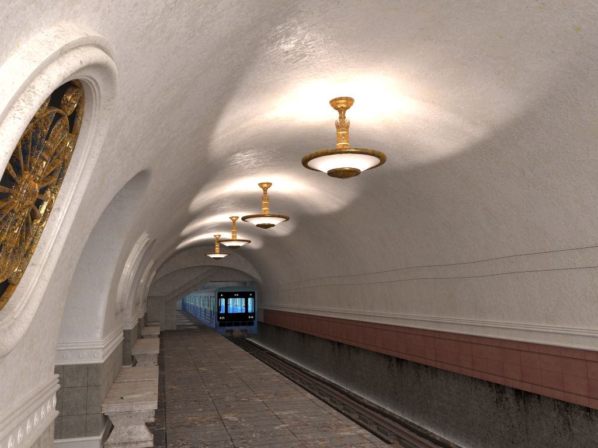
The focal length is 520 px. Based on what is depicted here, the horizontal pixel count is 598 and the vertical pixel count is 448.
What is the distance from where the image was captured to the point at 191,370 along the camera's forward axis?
11802 mm

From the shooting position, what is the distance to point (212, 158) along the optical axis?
7.18 metres

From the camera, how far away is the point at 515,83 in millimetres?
5141

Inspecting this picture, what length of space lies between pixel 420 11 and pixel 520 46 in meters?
1.04

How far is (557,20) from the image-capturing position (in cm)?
419

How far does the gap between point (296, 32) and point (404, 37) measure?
3.85 feet

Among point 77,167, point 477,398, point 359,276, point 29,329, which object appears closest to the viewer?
point 77,167

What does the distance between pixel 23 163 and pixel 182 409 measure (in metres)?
6.81

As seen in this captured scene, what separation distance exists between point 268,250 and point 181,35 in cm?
1717

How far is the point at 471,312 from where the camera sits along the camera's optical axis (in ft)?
27.9

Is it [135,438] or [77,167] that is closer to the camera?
[77,167]

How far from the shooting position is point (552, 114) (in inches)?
207

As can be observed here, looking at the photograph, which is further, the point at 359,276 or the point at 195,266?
the point at 195,266

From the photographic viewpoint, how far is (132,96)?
276cm

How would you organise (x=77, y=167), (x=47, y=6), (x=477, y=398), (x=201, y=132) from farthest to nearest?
(x=477, y=398), (x=201, y=132), (x=77, y=167), (x=47, y=6)

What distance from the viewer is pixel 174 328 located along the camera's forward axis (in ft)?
85.8

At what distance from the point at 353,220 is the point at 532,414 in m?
5.35

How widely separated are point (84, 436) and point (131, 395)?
717 mm

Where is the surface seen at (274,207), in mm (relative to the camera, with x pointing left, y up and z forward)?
(649, 420, 13540)

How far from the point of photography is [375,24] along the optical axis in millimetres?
4438

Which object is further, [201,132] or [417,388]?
[417,388]

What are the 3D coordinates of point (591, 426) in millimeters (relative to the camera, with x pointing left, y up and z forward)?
(-3532, -2453, 6259)

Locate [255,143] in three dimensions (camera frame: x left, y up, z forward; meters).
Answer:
(0.63, 1.17, 7.52)
